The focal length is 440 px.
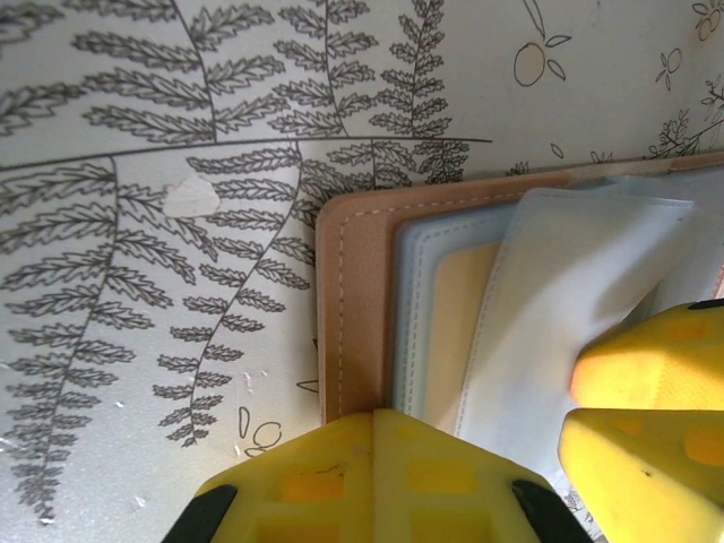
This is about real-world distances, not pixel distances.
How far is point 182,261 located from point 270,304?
16mm

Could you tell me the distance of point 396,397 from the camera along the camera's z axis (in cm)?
9.1

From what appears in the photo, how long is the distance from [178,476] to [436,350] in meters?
0.054

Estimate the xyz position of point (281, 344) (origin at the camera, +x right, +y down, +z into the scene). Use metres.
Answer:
(-0.015, 0.013, 0.078)

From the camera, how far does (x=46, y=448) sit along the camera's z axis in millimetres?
64

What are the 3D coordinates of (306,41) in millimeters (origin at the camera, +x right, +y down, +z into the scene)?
(-9, -33, 62)

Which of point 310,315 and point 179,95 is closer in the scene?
point 179,95

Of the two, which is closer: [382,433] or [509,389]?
[382,433]

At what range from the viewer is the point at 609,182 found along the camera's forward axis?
10.9 cm

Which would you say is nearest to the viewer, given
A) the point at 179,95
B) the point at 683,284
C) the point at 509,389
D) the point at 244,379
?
the point at 179,95

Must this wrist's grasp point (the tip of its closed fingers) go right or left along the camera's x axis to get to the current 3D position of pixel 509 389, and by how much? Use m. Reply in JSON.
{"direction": "right", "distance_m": 0.035}

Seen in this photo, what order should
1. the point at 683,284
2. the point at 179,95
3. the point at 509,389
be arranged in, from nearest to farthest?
the point at 179,95, the point at 509,389, the point at 683,284

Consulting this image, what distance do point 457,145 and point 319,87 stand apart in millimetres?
30

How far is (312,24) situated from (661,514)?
0.098m

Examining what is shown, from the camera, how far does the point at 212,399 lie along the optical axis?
7.5 cm

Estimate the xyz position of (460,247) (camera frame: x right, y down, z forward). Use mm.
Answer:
(18, -5, 85)

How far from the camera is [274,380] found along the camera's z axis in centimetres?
8.0

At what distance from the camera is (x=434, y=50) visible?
73 mm

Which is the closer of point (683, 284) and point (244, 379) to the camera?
point (244, 379)

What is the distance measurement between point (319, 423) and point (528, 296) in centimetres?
5.5

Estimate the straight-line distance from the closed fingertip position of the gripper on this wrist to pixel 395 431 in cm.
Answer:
1.5

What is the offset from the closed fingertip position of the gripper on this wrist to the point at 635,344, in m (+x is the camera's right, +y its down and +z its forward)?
(0.068, -0.016, 0.020)

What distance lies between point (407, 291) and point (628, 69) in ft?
0.249

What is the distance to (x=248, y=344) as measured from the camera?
75mm

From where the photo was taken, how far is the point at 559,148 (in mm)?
98

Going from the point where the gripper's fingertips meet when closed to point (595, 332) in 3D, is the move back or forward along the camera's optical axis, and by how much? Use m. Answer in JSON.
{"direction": "forward", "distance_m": 0.030}

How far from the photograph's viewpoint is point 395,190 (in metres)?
0.077
